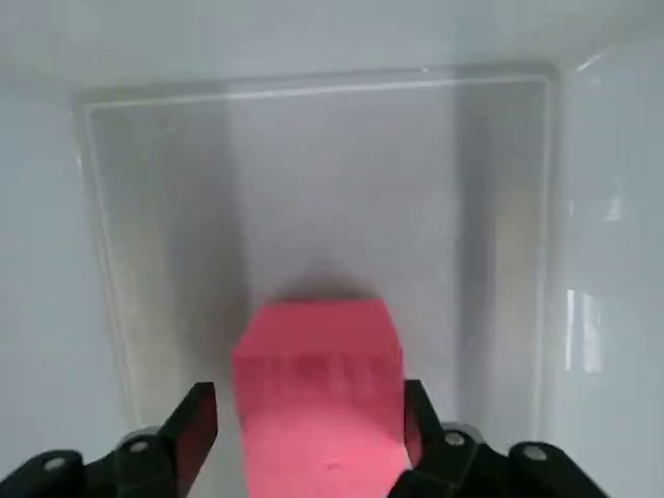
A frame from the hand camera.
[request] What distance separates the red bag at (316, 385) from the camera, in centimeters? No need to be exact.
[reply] Estimated at 13 cm.
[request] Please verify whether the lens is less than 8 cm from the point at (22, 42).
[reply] No.
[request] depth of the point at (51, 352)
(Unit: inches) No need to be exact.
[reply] Estimated at 6 in.
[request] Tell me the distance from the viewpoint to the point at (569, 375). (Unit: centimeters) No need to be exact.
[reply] The camera is 19 cm from the point at (569, 375).
